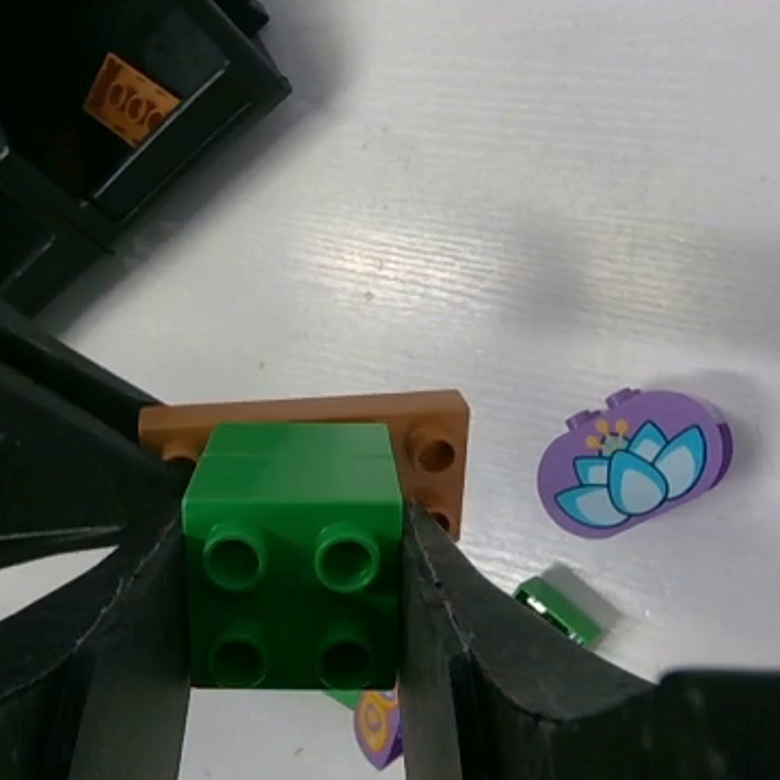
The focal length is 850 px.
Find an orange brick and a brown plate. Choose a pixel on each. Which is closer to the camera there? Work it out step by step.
Orange brick: at (135, 98), depth: about 42.3 cm
Brown plate: at (437, 441), depth: about 16.3 cm
Depths: 16.3 < 42.3
Answer: brown plate
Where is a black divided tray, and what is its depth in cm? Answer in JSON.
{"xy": [31, 31], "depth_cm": 44.0}
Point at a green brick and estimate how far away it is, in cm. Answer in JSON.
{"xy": [294, 530], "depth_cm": 12.5}
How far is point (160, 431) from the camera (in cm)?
15.8
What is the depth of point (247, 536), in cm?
12.2
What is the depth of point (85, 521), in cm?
16.0
